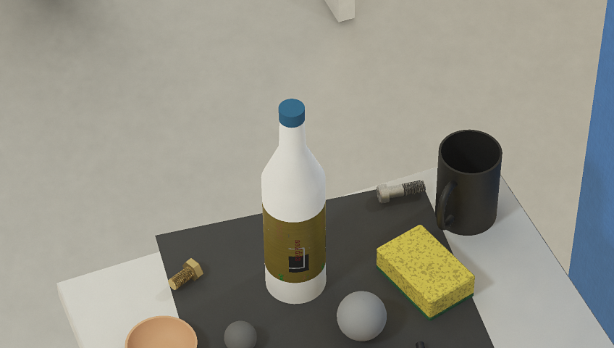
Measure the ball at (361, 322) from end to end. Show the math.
True span ~ 5.9 cm
Edges: (361, 291), (361, 341)
Apparent span = 341 - 291 = 50 px
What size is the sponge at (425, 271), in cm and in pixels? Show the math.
True span ~ 11.5 cm
Edges: (393, 239), (457, 304)
Apparent span = sqrt((457 - 393)**2 + (304 - 239)**2) = 91 px
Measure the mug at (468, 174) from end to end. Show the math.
True span ~ 13.6 cm
Edges: (465, 235), (471, 129)
Apparent span = sqrt((471 - 465)**2 + (235 - 129)**2) = 106 px
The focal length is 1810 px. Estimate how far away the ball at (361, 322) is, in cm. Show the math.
Depth = focal length * true span / apparent span = 1810 * 5.9 / 50 = 213.6 cm
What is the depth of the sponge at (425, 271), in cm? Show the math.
Depth = focal length * true span / apparent span = 1810 * 11.5 / 91 = 228.7 cm
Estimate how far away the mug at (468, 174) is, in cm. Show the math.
Depth = focal length * true span / apparent span = 1810 * 13.6 / 106 = 232.2 cm
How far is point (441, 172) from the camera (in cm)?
227.5
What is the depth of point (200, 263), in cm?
229.6
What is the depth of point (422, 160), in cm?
354.6
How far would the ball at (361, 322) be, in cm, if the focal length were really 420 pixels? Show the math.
Depth = focal length * true span / apparent span = 420 * 5.9 / 50 = 49.6 cm
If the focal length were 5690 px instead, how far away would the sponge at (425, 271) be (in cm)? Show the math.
Depth = focal length * true span / apparent span = 5690 * 11.5 / 91 = 719.1 cm
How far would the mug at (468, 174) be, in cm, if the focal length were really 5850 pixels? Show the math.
Depth = focal length * true span / apparent span = 5850 * 13.6 / 106 = 750.6 cm
